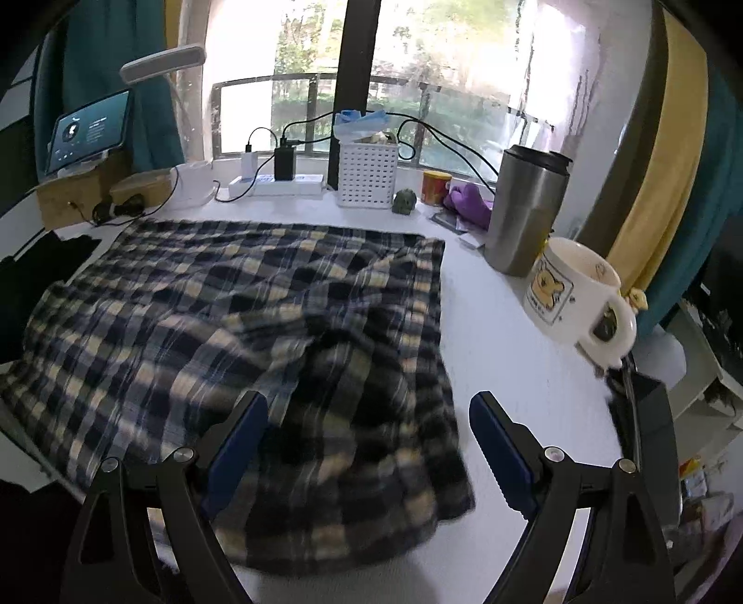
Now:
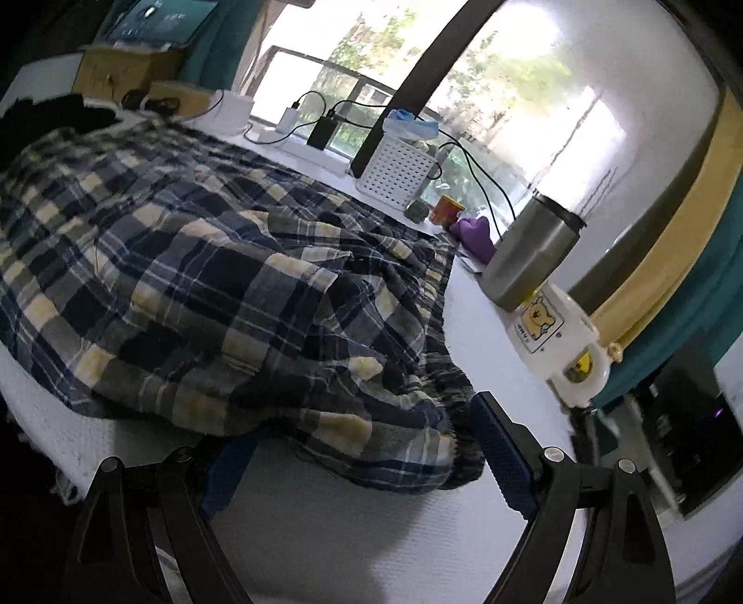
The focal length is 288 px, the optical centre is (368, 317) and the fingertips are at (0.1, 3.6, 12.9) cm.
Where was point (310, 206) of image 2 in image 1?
[285, 265]
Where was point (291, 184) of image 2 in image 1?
[264, 247]
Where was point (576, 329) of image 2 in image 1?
[588, 289]
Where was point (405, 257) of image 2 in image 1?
[385, 285]
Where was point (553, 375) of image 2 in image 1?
[580, 338]
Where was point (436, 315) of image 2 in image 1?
[427, 338]
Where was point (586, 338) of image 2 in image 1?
[603, 295]
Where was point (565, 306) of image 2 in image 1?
[570, 267]
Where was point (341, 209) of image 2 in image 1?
[316, 252]
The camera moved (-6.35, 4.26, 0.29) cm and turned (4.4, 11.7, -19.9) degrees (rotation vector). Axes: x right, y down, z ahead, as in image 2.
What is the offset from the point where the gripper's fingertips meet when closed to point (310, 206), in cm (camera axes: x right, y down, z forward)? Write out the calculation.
Same point in image 1: (285, 265)
Lens distortion: small
Without the rotation = (285, 265) rotated by (-4.4, -11.7, 19.9) degrees = (241, 247)
Shift in x = 241 - 310 = -69 px
Pixels from centre = 241 - 368 = -127 px
Depth = (focal length · move right - pixels from centre · move ahead) / shift = (288 · (-6.35) - (-127) · 0.29) / (-69) = (-1828.8 - (-36.83)) / (-69) = -1791.97 / (-69) = 26.0 cm
Right of the camera ≈ -5.5 cm
Down from the camera ≈ -10.8 cm
From the fingertips = (right, down, depth) - fingertips = (-5.5, -10.8, 26.0) - (0.1, 3.6, 12.9) = (-5.6, -14.4, 13.1) cm
Would closing now pinch that exact spot? no
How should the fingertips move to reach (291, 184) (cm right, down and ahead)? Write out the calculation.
Same point in image 1: (264, 247)
Lens distortion: significant, but it mostly cancels in the depth
Without the rotation = (264, 247) rotated by (-4.4, -11.7, 19.9) degrees = (225, 221)
Shift in x = 225 - 291 = -66 px
Pixels from centre = 225 - 368 = -143 px
Depth = (focal length · move right - pixels from centre · move ahead) / shift = (288 · (-6.35) - (-143) · 0.29) / (-66) = (-1828.8 - (-41.47)) / (-66) = -1787.33 / (-66) = 27.1 cm
Right of the camera ≈ -8.0 cm
Down from the camera ≈ -13.9 cm
From the fingertips = (right, down, depth) - fingertips = (-8.0, -13.9, 27.1) - (0.1, 3.6, 12.9) = (-8.1, -17.5, 14.2) cm
Would closing now pinch that exact spot? no
